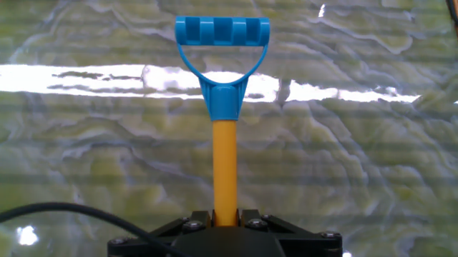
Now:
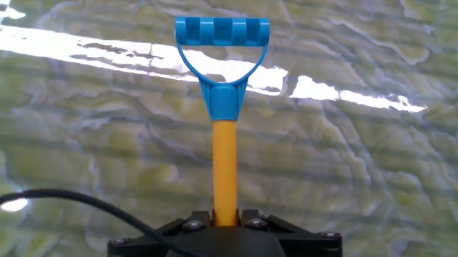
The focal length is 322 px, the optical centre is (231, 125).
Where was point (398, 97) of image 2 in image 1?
[387, 88]
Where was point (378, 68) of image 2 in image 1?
[362, 62]
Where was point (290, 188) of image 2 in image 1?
[285, 196]
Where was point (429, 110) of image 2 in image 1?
[422, 98]
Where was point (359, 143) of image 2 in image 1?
[351, 140]
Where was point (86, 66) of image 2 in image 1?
[63, 95]
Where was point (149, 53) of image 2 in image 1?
[126, 74]
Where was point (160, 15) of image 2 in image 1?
[134, 35]
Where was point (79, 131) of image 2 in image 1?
[61, 162]
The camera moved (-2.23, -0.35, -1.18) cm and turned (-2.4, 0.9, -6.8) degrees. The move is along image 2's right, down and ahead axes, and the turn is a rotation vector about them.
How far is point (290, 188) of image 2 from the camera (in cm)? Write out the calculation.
Same point in image 1: (285, 196)
Lens distortion: small
Without the rotation = (285, 196) rotated by (2.4, -0.9, 6.8) degrees = (271, 187)
Disparity in x = 271 - 290 = -19 px
Pixels from centre = 271 - 231 = 40 px
Depth = (focal length * move right - pixels from centre * move ahead) / disparity = (322 * (-2.23) - 40 * (-1.18)) / (-19) = (-718.06 - (-47.2)) / (-19) = -670.86 / (-19) = 35.3 cm
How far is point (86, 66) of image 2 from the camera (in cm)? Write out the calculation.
Same point in image 1: (63, 95)
Lens distortion: small
Without the rotation = (63, 95) rotated by (2.4, -0.9, 6.8) degrees = (61, 61)
Disparity in x = 61 - 86 = -25 px
Pixels from centre = 61 - 231 = -170 px
Depth = (focal length * move right - pixels from centre * move ahead) / disparity = (322 * (-2.23) - (-170) * (-1.18)) / (-25) = (-718.06 - 200.6) / (-25) = -918.66 / (-25) = 36.7 cm
